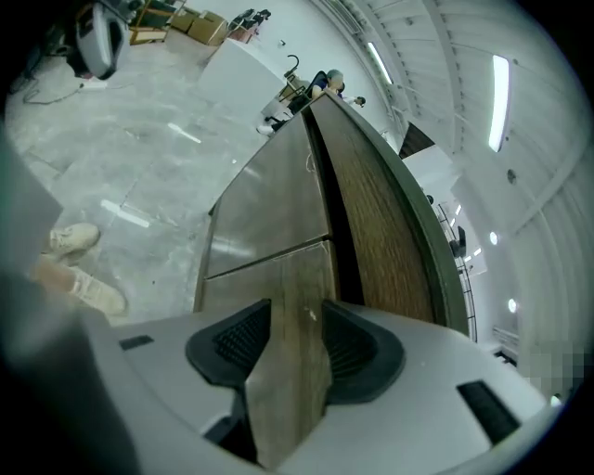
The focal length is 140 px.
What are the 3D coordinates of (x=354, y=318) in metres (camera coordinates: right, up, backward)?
(0.036, -0.052, -0.074)

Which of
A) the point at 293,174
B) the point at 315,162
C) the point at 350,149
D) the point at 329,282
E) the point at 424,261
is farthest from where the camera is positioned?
the point at 293,174

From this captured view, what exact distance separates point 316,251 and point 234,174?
3.371 ft

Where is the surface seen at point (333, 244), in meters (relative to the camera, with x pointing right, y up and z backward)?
(0.040, -0.012, -0.140)

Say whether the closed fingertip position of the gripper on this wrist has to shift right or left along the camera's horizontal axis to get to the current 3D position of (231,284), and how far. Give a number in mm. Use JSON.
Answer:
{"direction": "left", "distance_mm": 121}

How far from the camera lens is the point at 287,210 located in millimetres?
207

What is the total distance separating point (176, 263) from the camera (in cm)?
51.2

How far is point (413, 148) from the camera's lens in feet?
9.75

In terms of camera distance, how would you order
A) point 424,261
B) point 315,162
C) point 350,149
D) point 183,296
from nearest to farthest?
point 424,261 < point 350,149 < point 315,162 < point 183,296

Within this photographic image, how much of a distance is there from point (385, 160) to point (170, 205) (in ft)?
2.73

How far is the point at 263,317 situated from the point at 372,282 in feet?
0.29

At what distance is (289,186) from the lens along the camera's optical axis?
22.6 centimetres

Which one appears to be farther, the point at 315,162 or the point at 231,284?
the point at 231,284

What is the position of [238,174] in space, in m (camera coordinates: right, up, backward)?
(-0.223, 0.229, -0.508)

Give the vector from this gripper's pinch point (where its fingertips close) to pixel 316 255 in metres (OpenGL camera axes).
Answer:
(0.030, 0.029, -0.039)

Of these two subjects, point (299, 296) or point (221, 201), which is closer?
point (299, 296)

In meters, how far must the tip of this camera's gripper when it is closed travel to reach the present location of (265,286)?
0.09

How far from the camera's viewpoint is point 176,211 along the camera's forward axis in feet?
1.88

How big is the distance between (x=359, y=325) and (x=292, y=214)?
0.15m

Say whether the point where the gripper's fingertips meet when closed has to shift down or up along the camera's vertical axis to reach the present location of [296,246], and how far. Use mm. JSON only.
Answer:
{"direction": "up", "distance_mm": 37}

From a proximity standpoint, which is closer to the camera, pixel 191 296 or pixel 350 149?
pixel 350 149

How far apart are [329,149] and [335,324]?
208 millimetres

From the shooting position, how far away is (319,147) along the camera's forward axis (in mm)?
223

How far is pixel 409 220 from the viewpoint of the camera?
8.9cm

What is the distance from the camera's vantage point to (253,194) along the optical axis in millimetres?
321

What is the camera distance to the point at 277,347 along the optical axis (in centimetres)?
13.5

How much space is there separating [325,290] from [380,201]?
0.10 metres
